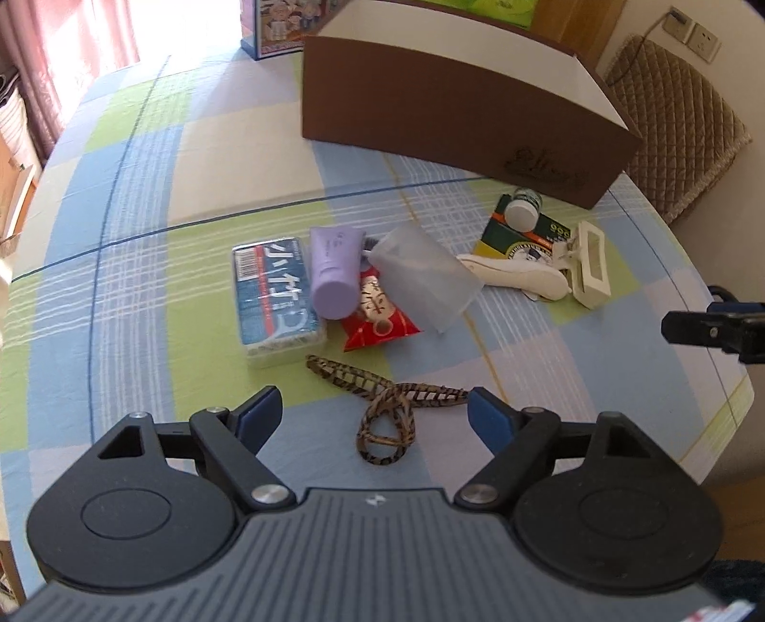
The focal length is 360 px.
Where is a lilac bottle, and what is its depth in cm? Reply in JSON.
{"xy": [335, 247], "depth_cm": 23.9}
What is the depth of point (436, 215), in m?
0.317
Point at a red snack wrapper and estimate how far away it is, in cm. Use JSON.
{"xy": [376, 322], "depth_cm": 22.4}
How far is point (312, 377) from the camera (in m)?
0.228
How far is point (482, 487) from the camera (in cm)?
6.2
